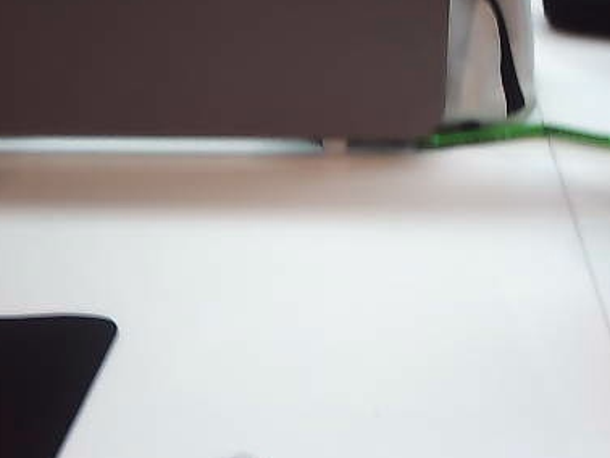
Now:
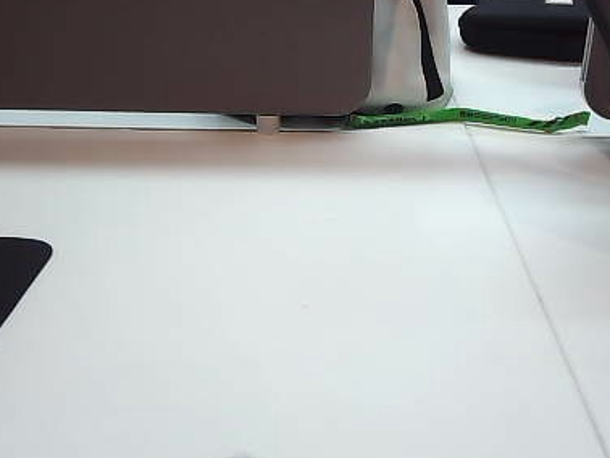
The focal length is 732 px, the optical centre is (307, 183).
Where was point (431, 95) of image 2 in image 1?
[512, 109]
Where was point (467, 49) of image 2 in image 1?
[552, 28]
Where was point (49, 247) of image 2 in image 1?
[113, 325]
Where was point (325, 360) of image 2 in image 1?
out of view
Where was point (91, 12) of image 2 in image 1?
[148, 40]
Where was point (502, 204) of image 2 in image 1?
[591, 261]
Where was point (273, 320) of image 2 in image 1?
[341, 430]
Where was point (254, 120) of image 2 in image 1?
[320, 142]
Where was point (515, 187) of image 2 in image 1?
[606, 236]
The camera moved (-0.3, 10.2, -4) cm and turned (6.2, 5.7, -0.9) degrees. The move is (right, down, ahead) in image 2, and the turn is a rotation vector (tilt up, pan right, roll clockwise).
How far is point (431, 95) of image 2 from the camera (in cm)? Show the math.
Match in image 1: (512, 109)
Lens distortion: small
Corrected for the turn = (512, 109) rotated by (-6.2, -5.7, 0.9) degrees = (435, 192)
Parallax in y = 192 - 95 = 97 px
Pixels from centre = 192 - 183 = 9 px
Depth = (focal length × move down - pixels from centre × move ahead) / parallax = (732 × 10.2 - 9 × (-4)) / 97 = (7466.4 - (-36)) / 97 = 7502.4 / 97 = 77.3 cm
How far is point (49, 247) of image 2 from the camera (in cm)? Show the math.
Match in image 1: (113, 325)
Lens distortion: small
Corrected for the turn = (113, 325) rotated by (-6.2, -5.7, 0.9) degrees = (23, 412)
Parallax in y = 412 - 247 = 165 px
Pixels from centre = 412 - 183 = 229 px
Depth = (focal length × move down - pixels from centre × move ahead) / parallax = (732 × 10.2 - 229 × (-4)) / 165 = (7466.4 - (-916)) / 165 = 8382.4 / 165 = 50.8 cm
